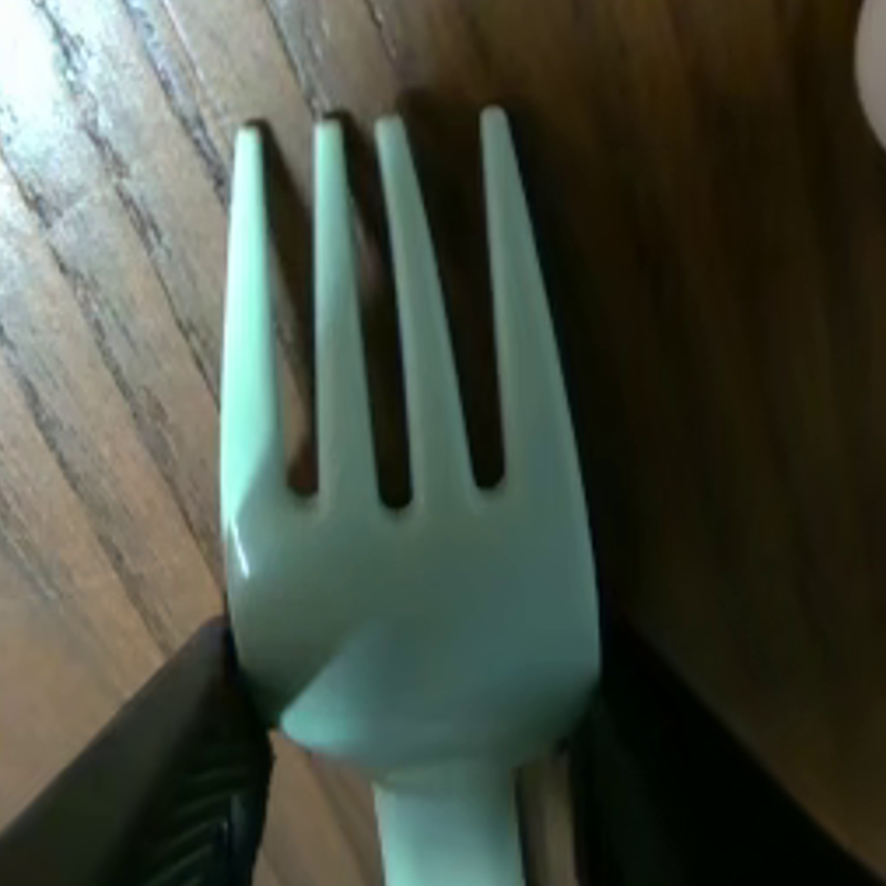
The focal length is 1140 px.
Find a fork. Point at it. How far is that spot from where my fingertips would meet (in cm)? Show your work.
Where the fingertips would meet: at (394, 683), depth ≈ 9.5 cm
Fork: at (414, 611), depth ≈ 7.7 cm
Forward = object depth - fingertip depth = 7.7 - 9.5 = -1.8 cm
Right of the fingertips ≈ 0.2 cm
Down from the fingertips ≈ -1.1 cm
Total distance = √(forward² + right² + down²) = √((-1.8)² + 0.2² + (-1.1)²) = 2.1 cm
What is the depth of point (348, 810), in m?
0.11
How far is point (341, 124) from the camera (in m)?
0.07
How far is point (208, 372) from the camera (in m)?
0.08
